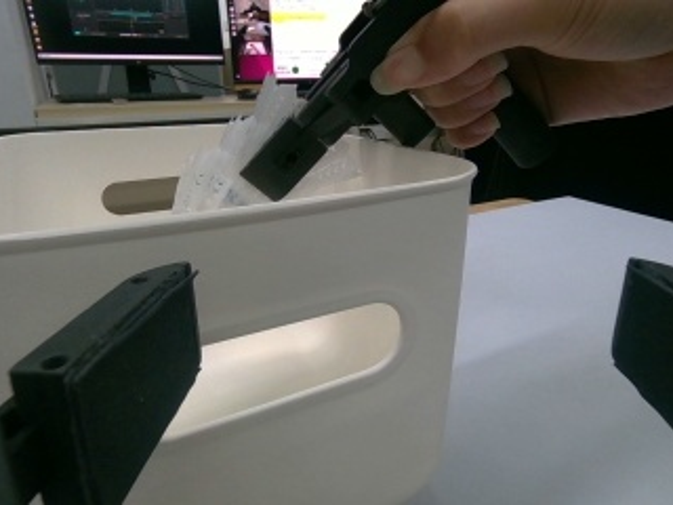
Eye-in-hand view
How far back from the lens is the spot at pixel (223, 312)? 123 millimetres
Compared with the spot at pixel (419, 306), is the spot at pixel (80, 24) closer to the camera? no
Tell me how far into the scene the spot at pixel (388, 447) sits, measured from the camera. 176 millimetres
What's the camera depth reading for the spot at pixel (175, 331)? 83 millimetres
Does the gap between the lens and the spot at pixel (615, 53) exceed 300 millimetres? no
